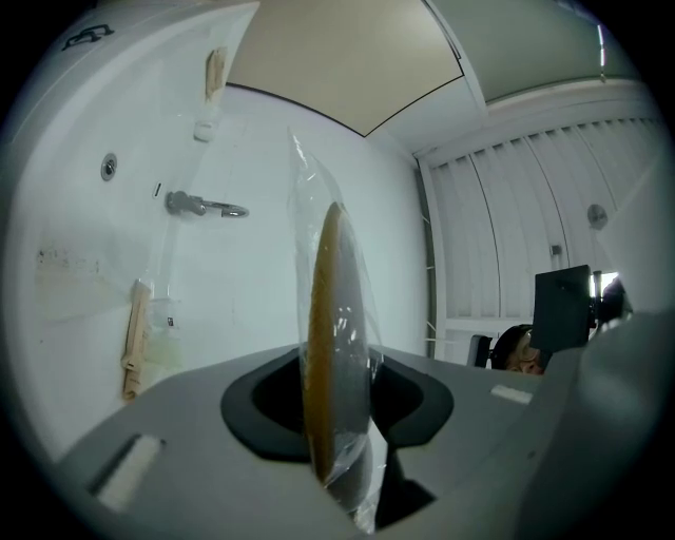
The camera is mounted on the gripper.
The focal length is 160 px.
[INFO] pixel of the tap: (206, 206)
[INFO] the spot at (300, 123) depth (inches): 28.0
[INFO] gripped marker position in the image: Gripped marker not visible
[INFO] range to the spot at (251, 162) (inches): 21.5
